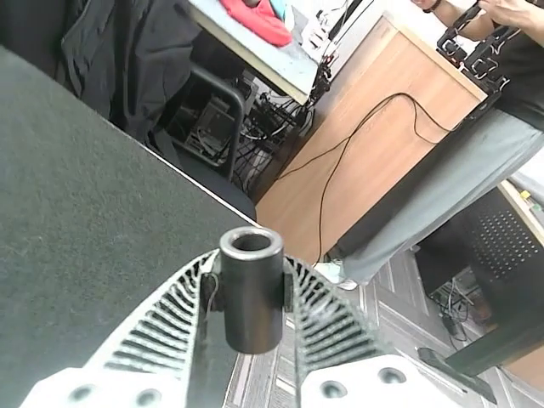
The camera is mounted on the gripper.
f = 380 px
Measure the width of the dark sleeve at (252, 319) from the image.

The dark sleeve at (252, 319): about 0.02 m.

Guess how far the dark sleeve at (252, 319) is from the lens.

Around 0.12 m.

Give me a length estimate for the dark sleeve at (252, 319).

Somewhere around 0.04 m.

